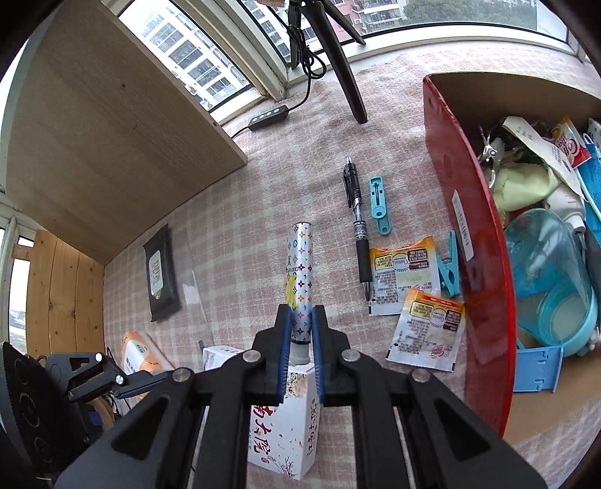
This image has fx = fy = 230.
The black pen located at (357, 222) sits 18.3 centimetres from the camera.
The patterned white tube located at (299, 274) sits 12.0 centimetres from the camera.
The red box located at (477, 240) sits 11.3 centimetres from the camera.
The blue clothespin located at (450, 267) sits 14.6 centimetres from the camera.
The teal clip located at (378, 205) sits 17.8 centimetres from the camera.
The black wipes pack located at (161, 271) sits 28.9 centimetres from the camera.
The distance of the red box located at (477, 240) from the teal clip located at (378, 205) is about 8.6 centimetres.
